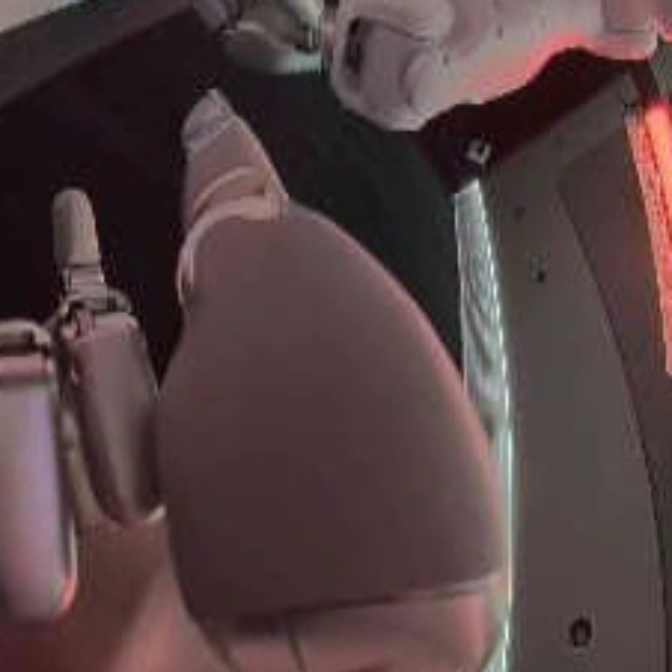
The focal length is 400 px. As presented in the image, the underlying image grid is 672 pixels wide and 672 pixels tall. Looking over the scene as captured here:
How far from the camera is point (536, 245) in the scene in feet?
7.170

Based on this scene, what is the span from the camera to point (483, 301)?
2.216 meters

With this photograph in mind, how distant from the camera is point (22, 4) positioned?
17.2 cm

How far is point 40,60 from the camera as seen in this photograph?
25.7 cm

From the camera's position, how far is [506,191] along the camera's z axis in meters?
2.581

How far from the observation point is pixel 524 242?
88.57 inches

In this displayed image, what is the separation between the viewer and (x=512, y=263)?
223.3 cm

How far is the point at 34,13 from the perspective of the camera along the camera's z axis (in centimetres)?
19.0

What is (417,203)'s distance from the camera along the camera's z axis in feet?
7.306
